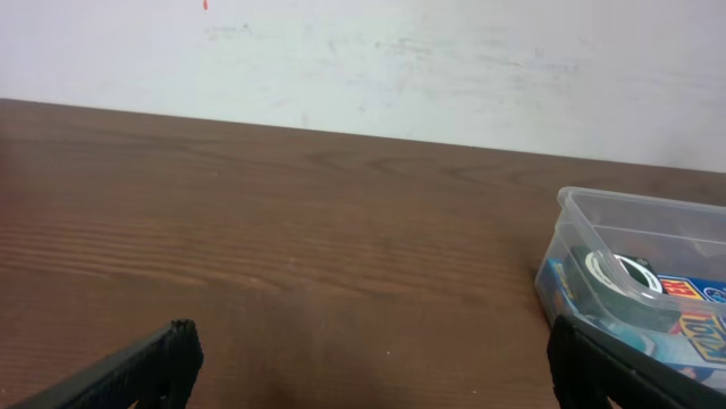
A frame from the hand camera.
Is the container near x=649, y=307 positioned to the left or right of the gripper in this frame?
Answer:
right
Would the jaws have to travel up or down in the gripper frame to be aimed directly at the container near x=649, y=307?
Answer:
down
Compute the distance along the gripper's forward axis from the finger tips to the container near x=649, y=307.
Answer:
5in
